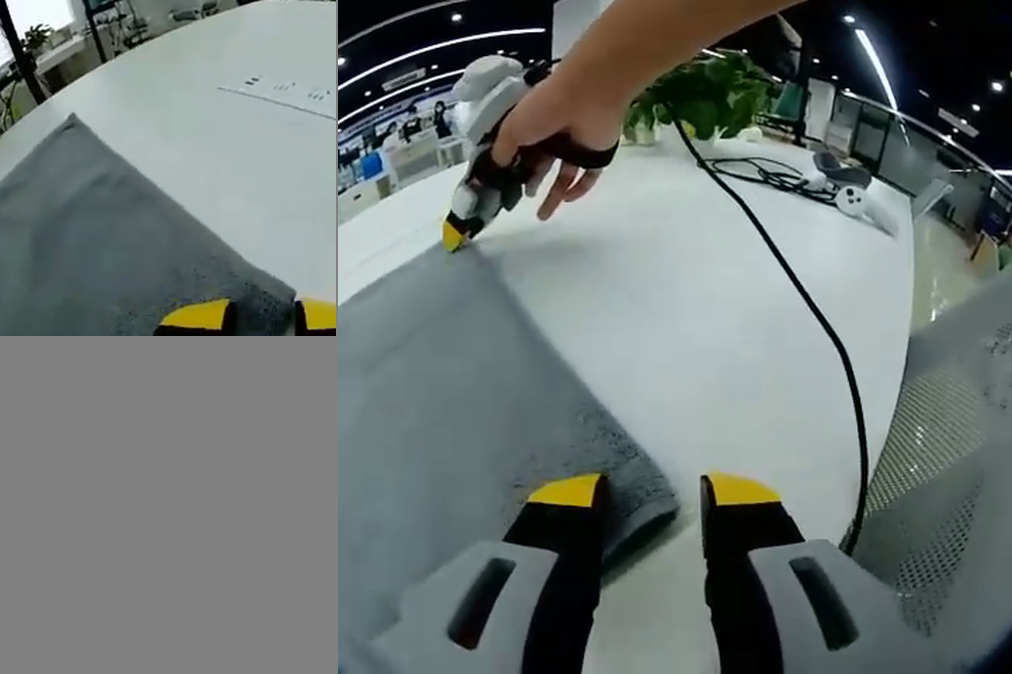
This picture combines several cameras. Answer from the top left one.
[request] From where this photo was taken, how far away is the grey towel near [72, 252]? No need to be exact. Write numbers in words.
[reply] nineteen centimetres
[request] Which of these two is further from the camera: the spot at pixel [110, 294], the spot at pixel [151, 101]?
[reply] the spot at pixel [151, 101]
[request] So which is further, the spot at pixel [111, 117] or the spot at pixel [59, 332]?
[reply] the spot at pixel [111, 117]
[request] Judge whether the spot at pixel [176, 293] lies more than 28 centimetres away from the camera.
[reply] nope
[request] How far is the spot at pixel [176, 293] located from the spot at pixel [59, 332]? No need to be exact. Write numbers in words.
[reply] nine centimetres
